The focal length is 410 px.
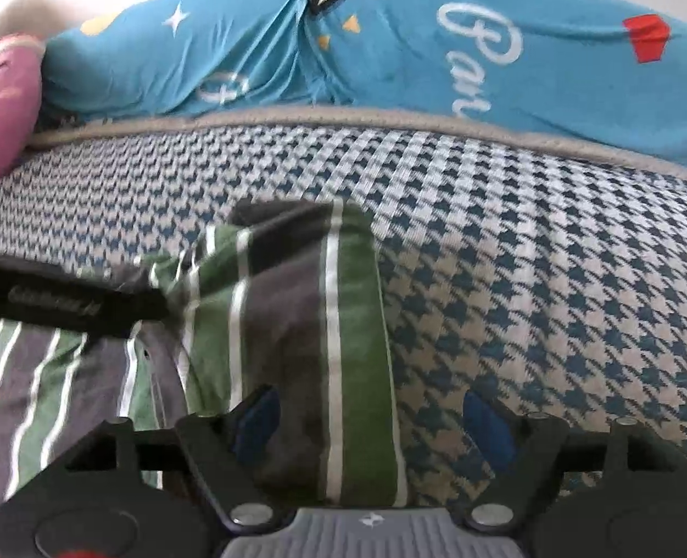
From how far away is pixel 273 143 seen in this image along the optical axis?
0.379 meters

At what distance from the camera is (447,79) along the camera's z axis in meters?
0.361

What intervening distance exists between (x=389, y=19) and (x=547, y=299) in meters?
0.313

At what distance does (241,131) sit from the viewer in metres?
0.413

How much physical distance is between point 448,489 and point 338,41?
0.408 metres

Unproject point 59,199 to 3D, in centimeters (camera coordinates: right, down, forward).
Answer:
(-32.0, -9.2, 37.4)

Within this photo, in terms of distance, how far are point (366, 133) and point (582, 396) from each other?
0.300 metres

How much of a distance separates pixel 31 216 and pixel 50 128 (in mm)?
268

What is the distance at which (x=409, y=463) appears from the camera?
6.60 inches

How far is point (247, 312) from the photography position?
0.207m

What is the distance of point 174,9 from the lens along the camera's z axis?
1.331 feet

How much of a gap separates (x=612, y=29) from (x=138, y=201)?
47.0 cm

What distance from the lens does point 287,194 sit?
12.37 inches

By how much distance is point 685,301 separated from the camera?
205mm

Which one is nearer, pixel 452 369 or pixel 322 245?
pixel 452 369

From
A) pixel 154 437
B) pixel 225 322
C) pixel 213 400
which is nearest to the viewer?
pixel 154 437

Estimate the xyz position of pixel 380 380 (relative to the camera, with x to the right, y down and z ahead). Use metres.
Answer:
(0.016, 0.045, 0.176)

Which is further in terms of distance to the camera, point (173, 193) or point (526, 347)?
point (173, 193)

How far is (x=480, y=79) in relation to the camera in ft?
1.142

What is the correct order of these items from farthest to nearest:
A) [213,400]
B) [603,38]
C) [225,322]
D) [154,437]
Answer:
1. [603,38]
2. [225,322]
3. [213,400]
4. [154,437]

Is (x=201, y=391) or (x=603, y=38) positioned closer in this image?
(x=201, y=391)

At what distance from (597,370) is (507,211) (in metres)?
0.136

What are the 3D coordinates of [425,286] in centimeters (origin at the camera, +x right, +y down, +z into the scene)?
(4.8, 0.5, 23.7)
